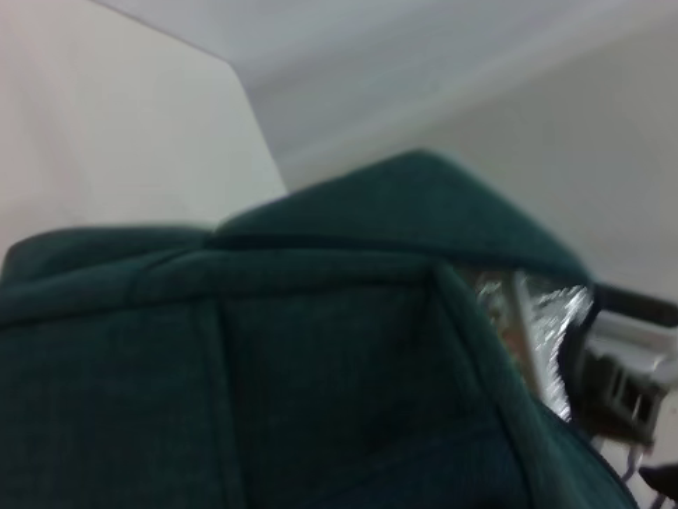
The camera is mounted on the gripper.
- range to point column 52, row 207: 502 mm.
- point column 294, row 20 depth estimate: 828 mm.
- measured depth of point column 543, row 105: 1400 mm.
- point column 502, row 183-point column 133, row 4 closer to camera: Point column 133, row 4.
